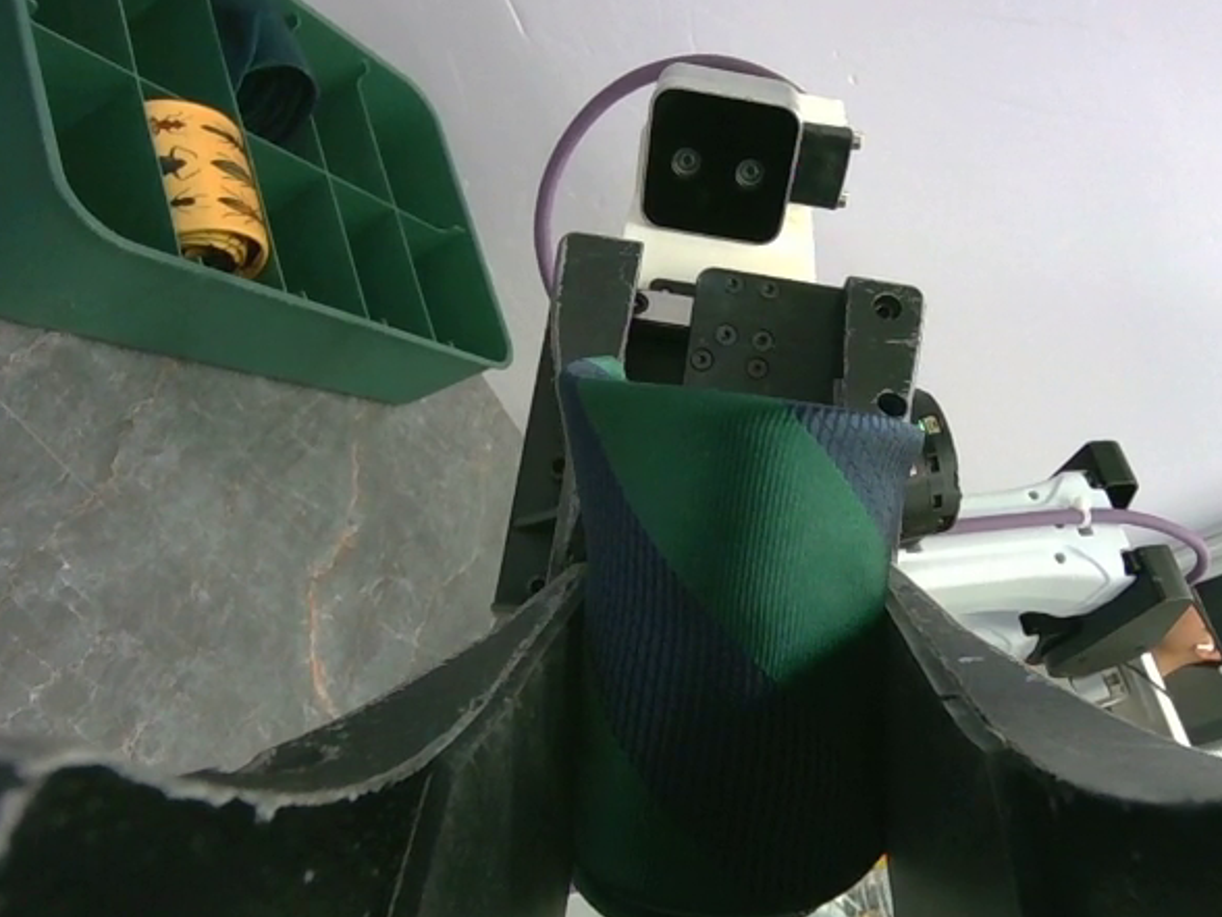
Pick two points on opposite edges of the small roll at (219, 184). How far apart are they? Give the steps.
Real size ≈ 4.1 cm
Edge pixels: (166, 197), (253, 176)
Apparent size = √((253 − 166)² + (197 − 176)²) = 89 px
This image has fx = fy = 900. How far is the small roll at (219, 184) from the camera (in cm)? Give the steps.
Depth = focal length × real size / apparent size = 900 × 4.1 / 89 = 41.5 cm
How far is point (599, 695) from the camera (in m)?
0.11
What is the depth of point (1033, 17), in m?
0.63
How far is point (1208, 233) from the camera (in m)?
0.68
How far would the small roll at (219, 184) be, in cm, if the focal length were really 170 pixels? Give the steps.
Depth = focal length × real size / apparent size = 170 × 4.1 / 89 = 7.8 cm
